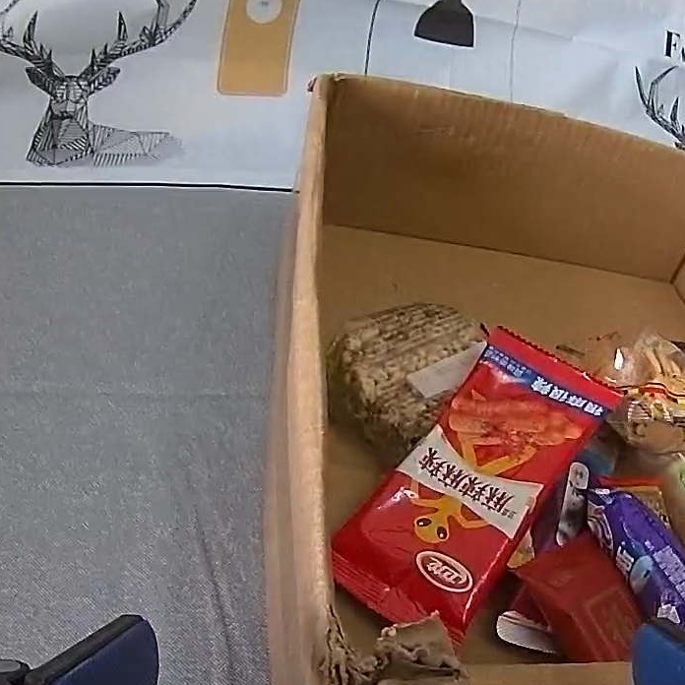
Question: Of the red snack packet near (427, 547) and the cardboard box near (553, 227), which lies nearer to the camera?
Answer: Going with the red snack packet.

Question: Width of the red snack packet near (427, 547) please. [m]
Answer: 0.053 meters, roughly.

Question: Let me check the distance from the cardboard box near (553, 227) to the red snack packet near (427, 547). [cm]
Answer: 26.8 centimeters

